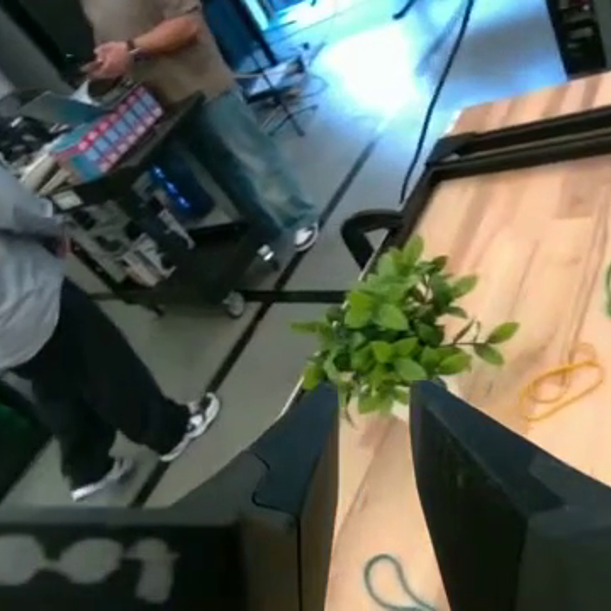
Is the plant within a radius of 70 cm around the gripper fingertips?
Yes

